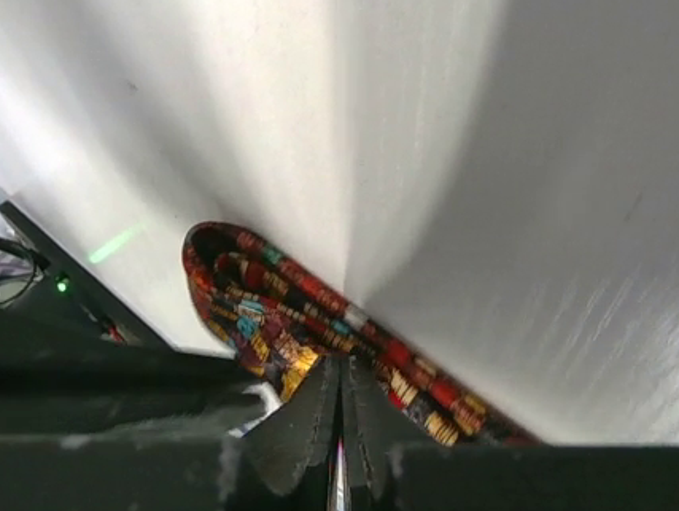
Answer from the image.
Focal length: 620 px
### What is the depth value of point column 62, row 220 (cm)?
roughly 40 cm

### I need to know: is point column 70, row 500 nearer the camera than point column 183, row 405 is? (Y/N)
Y

### Can you tell how far point column 37, row 378 is from the camera (cm)?
roughly 15 cm

